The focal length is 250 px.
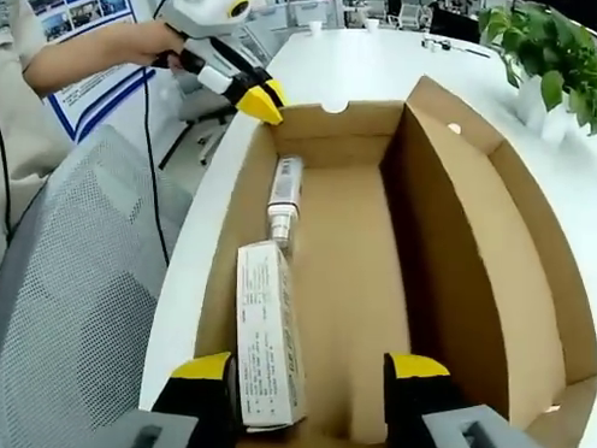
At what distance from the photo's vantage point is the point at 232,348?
0.144m

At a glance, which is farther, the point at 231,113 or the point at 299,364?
the point at 231,113

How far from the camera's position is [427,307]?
17.4cm

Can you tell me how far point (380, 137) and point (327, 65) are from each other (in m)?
0.494

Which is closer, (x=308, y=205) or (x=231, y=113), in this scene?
(x=308, y=205)

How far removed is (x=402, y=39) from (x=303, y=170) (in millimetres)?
1081

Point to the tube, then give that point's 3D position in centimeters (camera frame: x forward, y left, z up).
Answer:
[284, 201], at (24.1, 1.3, 2.1)

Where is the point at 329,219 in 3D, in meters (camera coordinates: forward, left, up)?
(0.255, -0.031, 0.004)

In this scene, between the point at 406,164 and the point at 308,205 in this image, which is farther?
the point at 308,205

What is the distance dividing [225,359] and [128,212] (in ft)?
0.805

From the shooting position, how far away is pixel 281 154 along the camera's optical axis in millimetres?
293

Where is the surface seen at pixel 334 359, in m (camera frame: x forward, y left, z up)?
(0.171, -0.026, -0.102)

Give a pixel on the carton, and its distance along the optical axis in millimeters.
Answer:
(266, 334), 132 millimeters

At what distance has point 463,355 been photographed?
11.2cm

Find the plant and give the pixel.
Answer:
[555,51]

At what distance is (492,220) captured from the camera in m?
0.147

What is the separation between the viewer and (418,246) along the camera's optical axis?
206 mm

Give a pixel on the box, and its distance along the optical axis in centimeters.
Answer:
[344,273], 21.5 centimeters

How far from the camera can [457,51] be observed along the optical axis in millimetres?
747

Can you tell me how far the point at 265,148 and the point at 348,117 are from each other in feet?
0.304

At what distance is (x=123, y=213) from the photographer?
0.818 feet

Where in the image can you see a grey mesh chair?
(68, 322)
